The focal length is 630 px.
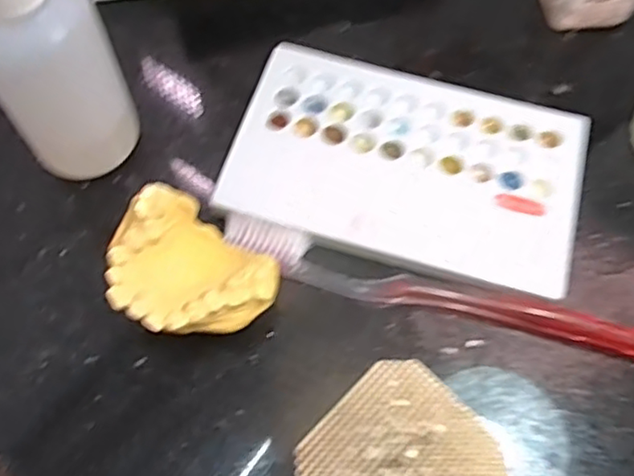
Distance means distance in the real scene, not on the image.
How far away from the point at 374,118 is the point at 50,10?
14.7cm

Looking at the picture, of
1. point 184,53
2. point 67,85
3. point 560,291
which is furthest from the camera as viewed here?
point 184,53

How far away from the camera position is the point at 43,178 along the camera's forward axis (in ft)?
0.947

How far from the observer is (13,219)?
11.08 inches

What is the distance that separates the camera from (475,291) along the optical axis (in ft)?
0.882

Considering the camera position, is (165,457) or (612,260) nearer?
(165,457)

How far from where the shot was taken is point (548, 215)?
0.913 feet

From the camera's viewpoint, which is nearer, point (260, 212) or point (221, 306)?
point (221, 306)

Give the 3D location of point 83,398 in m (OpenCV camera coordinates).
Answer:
(-0.093, 0.064, 0.252)

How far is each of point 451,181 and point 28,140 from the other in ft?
0.600

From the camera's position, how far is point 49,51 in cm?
22.3

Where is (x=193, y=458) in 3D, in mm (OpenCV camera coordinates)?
(-48, 85, 244)

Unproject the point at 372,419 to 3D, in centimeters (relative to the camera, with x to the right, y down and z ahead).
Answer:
(2.1, 6.9, 24.2)

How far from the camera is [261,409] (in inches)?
9.91

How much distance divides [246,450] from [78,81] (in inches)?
6.12

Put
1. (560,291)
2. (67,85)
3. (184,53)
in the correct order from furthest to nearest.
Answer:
(184,53)
(560,291)
(67,85)

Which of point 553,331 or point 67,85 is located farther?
point 553,331

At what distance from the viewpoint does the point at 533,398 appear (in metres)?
0.257

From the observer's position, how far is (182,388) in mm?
253

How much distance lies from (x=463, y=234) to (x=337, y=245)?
54mm

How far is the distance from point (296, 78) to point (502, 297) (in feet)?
0.457

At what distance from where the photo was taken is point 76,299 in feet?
0.877

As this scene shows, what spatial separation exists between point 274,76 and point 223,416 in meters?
0.159
